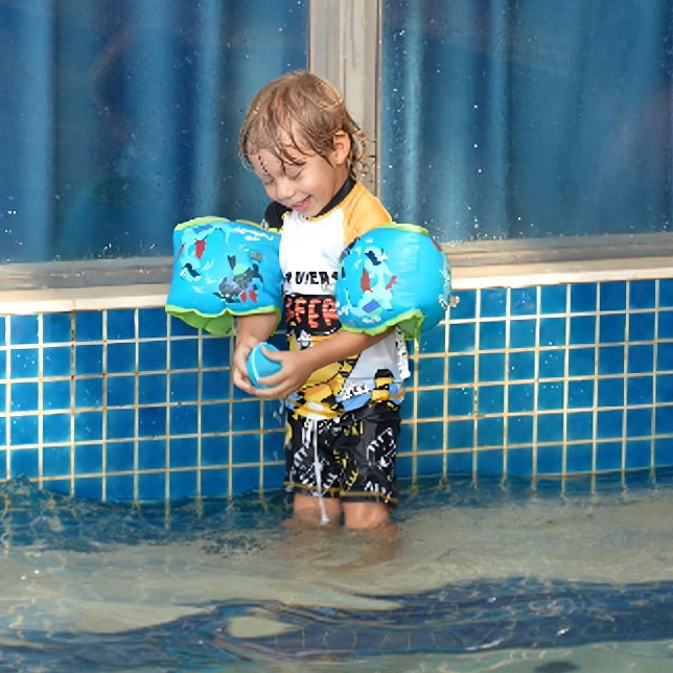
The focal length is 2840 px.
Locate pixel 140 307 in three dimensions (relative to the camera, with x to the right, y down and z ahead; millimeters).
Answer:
(-559, -82, 8091)

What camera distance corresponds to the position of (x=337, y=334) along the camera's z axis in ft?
24.3

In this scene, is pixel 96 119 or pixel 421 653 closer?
pixel 421 653

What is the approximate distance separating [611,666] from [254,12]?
262cm

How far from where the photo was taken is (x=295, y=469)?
806cm

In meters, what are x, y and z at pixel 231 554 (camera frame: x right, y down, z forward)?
(-0.29, 0.60, 7.76)

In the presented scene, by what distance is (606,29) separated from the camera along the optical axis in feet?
29.2

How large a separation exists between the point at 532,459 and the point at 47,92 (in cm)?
195

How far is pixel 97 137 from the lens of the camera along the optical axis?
8.22 metres

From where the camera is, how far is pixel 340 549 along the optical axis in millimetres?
7772

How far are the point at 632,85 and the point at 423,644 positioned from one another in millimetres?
2852

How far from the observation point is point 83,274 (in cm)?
829

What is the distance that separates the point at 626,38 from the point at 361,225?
180 centimetres

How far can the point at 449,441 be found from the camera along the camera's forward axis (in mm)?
8696

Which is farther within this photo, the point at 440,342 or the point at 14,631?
the point at 440,342

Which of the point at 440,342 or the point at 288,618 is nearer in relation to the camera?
the point at 288,618

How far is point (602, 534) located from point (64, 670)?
219cm

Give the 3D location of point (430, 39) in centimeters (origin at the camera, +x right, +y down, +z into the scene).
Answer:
(28, -90, 859)

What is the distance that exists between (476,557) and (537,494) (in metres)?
0.93

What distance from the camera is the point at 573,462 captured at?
8.92 m

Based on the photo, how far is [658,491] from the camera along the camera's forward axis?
8759 millimetres
